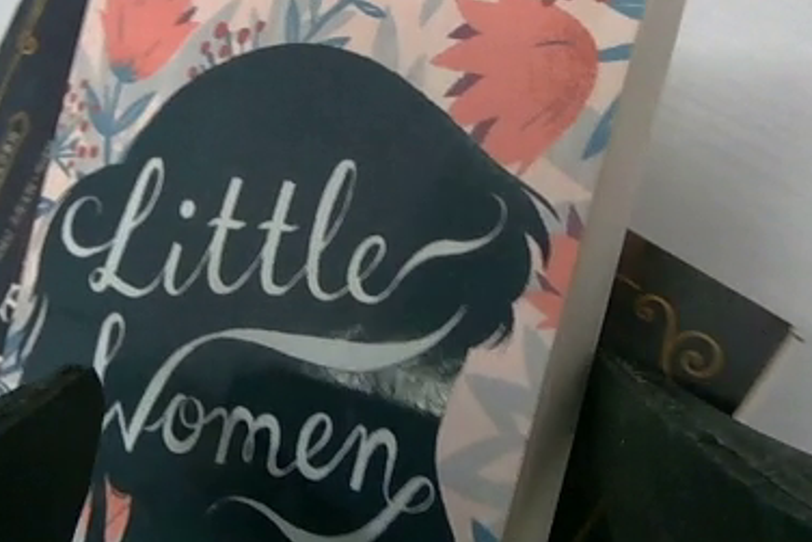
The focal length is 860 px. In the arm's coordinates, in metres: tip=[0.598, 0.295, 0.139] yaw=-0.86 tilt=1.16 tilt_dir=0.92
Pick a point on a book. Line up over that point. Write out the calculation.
Book: pixel (679, 324)
Spot straight below the gripper: (343, 378)
Error right in the picture ≈ 0.054 m
Error up in the picture ≈ 0.008 m
Picture right, in the arm's axes = (cos(yaw), sin(yaw)) = (cos(-0.86), sin(-0.86)) = (0.652, -0.758)
Picture up, in the arm's axes = (-sin(yaw), cos(yaw)) = (0.758, 0.652)
Move = error right × picture right + error up × picture up = 0.054 × (0.652, -0.758) + 0.008 × (0.758, 0.652) = (0.041, -0.036) m
Target = tip + move = (0.598, 0.295) + (0.041, -0.036) = (0.639, 0.259) m
Length of the move = √(0.041² + (-0.036)²) = 0.055 m
Lined up before moving (within 0.02 m)? 0.055 ≥ 0.02, so no
